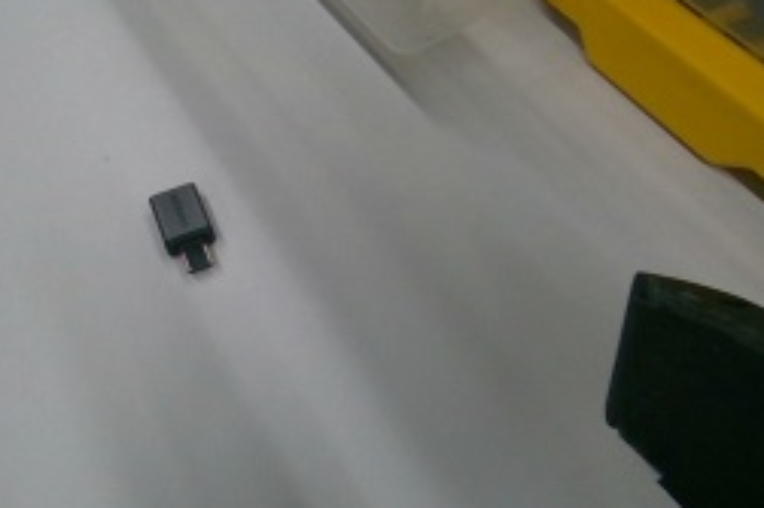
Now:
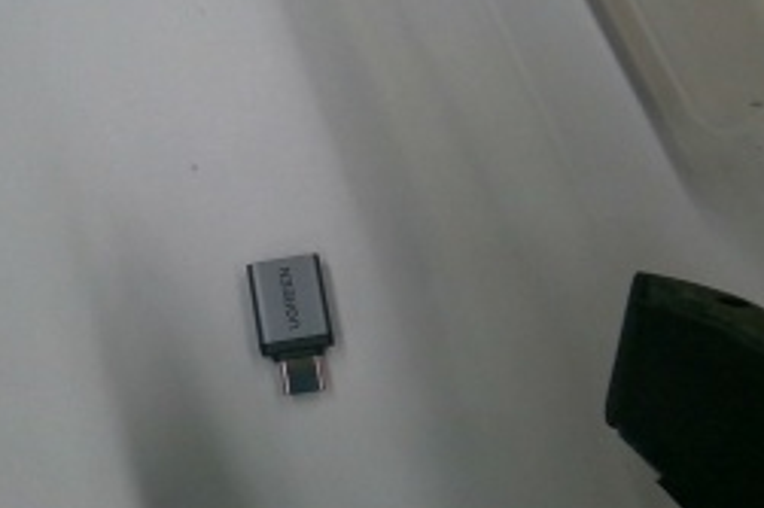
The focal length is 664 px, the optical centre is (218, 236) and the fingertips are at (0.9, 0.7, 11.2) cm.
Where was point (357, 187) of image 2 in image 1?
[214, 144]
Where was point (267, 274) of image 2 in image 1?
[163, 200]
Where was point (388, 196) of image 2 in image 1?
[235, 145]
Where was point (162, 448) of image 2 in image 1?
[111, 359]
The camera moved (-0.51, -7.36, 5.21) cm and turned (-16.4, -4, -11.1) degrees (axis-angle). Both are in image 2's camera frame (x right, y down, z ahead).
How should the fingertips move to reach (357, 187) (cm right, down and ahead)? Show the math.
Same point in image 1: (214, 144)
Lens distortion: small
Corrected for the turn = (214, 144) rotated by (16.4, 4, 11.1) degrees = (301, -57)
Parallax in y = -57 - 187 = -244 px
Pixels from centre = -57 - 236 = -293 px
Depth = (focal length · move down - pixels from centre · move ahead) / parallax = (664 · (-7.36) - (-293) · 5.21) / (-244) = (-4887.04 - (-1526.53)) / (-244) = -3360.51 / (-244) = 13.8 cm
Right of the camera = (x - centre x) · depth / focal length = (357 - 218) · 13.8 / 664 = 2.9 cm
Down from the camera = (y - centre y) · depth / focal length = (187 - 236) · 13.8 / 664 = -1.0 cm
Offset = (right, down, depth) - fingertips = (2.9, -1.0, 13.8) - (0.9, 0.7, 11.2) = (2.0, -1.7, 2.6) cm
Would the fingertips close on that exact spot? no
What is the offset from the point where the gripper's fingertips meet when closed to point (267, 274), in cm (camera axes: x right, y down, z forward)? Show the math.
Same point in image 1: (163, 200)
Lens distortion: small
Corrected for the turn = (163, 200) rotated by (16.4, 4, 11.1) degrees = (235, -4)
Parallax in y = -4 - 274 = -278 px
Pixels from centre = -4 - 236 = -240 px
Depth = (focal length · move down - pixels from centre · move ahead) / parallax = (664 · (-7.36) - (-240) · 5.21) / (-278) = (-4887.04 - (-1250.4)) / (-278) = -3636.64 / (-278) = 13.1 cm
Right of the camera = (x - centre x) · depth / focal length = (267 - 218) · 13.1 / 664 = 1.0 cm
Down from the camera = (y - centre y) · depth / focal length = (274 - 236) · 13.1 / 664 = 0.7 cm
Offset = (right, down, depth) - fingertips = (1.0, 0.7, 13.1) - (0.9, 0.7, 11.2) = (0.1, 0.0, 1.9) cm
Would the fingertips close on that exact spot? no
